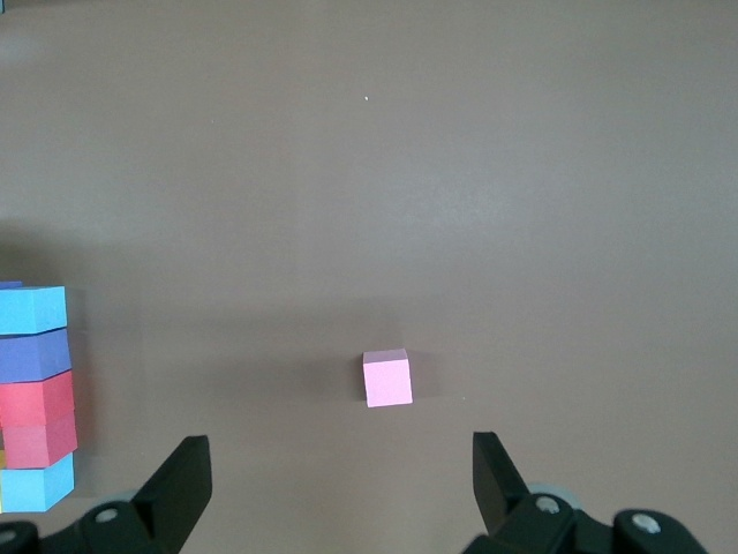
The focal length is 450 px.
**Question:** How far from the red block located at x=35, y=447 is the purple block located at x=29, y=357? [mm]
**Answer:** 124 mm

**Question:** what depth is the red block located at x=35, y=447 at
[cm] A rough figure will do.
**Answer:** 60 cm

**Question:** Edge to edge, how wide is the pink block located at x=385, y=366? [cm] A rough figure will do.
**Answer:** 6 cm

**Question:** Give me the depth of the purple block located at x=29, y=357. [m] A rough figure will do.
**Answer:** 0.59 m

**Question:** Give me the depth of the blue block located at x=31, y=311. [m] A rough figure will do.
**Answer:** 0.58 m

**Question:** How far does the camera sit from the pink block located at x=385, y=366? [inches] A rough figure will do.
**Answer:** 23 in

